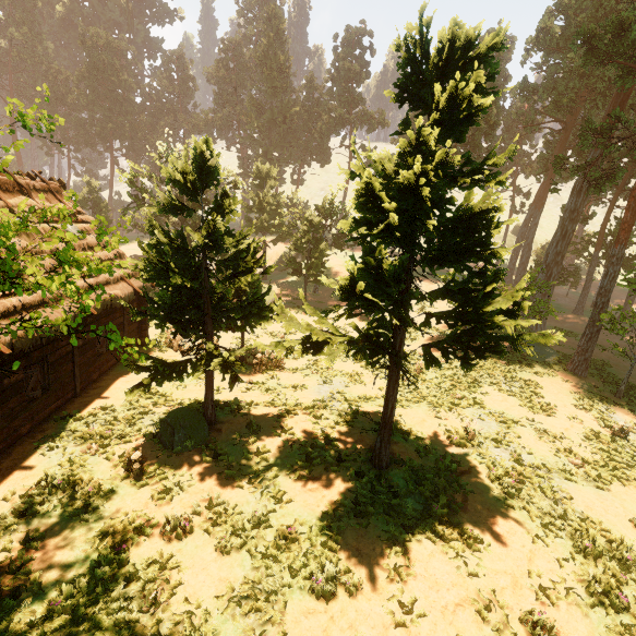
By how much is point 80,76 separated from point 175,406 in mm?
63094

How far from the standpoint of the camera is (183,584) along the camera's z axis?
23.9 ft

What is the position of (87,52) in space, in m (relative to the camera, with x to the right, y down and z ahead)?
(-33.44, -38.57, 51.63)

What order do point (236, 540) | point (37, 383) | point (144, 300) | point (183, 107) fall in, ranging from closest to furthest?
point (236, 540)
point (37, 383)
point (144, 300)
point (183, 107)

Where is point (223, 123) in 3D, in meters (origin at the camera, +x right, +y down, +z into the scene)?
(-16.04, -32.96, 59.75)

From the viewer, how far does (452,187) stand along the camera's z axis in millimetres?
6899

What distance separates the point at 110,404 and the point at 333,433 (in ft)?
28.0

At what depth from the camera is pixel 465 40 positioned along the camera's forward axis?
727 centimetres

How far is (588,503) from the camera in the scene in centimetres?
1004

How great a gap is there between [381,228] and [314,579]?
7.39m

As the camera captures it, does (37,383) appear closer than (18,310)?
No

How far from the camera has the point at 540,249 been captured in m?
49.9

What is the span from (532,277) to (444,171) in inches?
694

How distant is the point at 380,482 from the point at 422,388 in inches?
340

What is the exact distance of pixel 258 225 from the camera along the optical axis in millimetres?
39808

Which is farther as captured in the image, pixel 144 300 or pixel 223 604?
pixel 144 300

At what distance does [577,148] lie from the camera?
3186 cm

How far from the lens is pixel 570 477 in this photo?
10954 millimetres

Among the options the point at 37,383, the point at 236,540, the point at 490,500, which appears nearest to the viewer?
the point at 236,540

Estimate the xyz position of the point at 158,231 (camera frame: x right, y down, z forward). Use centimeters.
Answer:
(-400, -217, 887)

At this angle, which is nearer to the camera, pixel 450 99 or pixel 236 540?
pixel 450 99

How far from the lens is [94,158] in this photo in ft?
254

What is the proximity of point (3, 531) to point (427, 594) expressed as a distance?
31.1ft
